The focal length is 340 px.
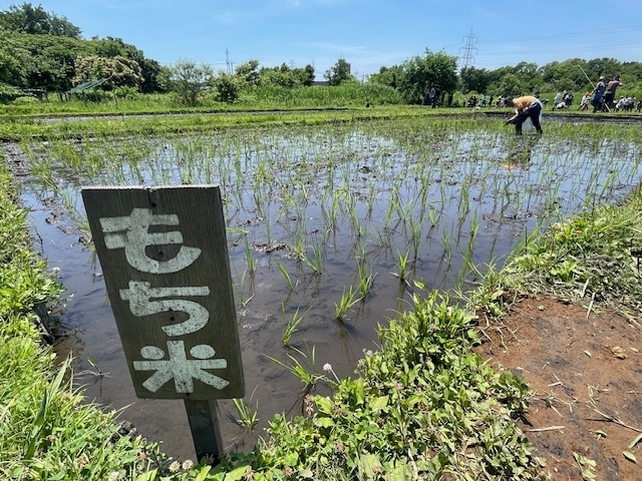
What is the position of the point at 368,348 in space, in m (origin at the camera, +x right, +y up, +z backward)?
(0.35, -0.80, -2.54)

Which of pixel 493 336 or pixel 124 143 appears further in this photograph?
pixel 124 143

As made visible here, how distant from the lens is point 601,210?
3.61 metres

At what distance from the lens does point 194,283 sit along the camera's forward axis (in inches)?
46.5

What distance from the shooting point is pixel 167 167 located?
645 centimetres

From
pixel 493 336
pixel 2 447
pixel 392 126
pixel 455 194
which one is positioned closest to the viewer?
pixel 2 447

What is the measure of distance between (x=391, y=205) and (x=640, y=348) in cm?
266

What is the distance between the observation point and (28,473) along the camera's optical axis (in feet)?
3.89

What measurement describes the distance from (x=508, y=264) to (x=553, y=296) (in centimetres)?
67

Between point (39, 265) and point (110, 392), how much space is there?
1374mm

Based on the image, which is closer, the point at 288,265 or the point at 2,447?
the point at 2,447

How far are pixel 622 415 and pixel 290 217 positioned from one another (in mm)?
3771

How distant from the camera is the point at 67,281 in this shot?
3.31 metres

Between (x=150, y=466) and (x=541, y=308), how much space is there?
250 cm

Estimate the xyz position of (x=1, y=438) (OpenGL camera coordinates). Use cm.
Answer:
(-120, -74, -129)

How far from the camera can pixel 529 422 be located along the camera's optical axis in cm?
159

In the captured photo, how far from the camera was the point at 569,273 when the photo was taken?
2.61 metres

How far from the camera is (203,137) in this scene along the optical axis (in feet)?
30.9

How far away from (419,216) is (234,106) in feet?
61.8

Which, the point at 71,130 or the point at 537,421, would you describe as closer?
the point at 537,421

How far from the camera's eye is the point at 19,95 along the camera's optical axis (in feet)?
75.4

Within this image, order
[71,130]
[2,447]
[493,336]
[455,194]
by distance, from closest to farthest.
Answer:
[2,447], [493,336], [455,194], [71,130]

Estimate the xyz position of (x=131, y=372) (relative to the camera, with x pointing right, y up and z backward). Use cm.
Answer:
(-72, -50, -131)
